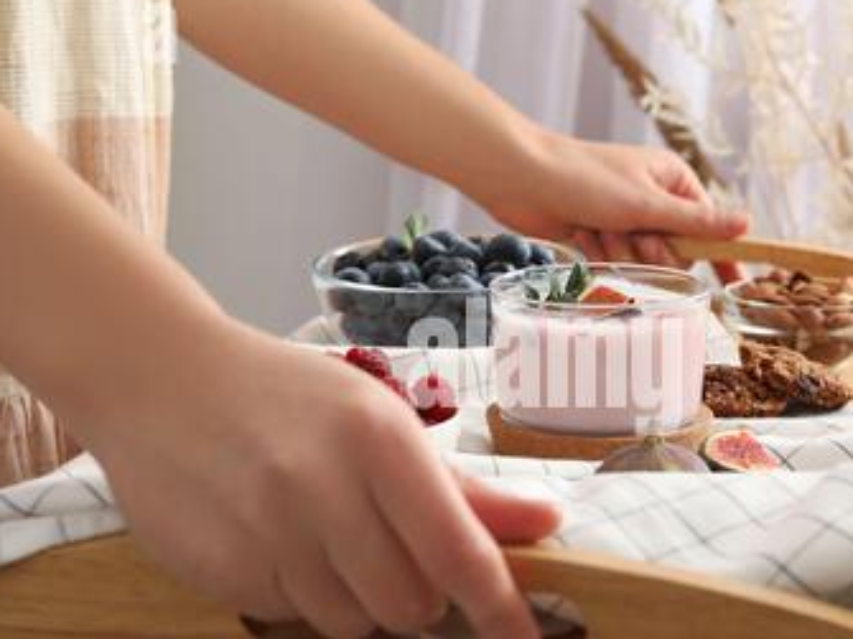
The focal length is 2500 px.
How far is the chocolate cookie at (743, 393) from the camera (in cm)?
104.3
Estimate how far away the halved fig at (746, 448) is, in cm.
93.7
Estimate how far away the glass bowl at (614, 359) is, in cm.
97.5
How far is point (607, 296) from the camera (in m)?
0.997
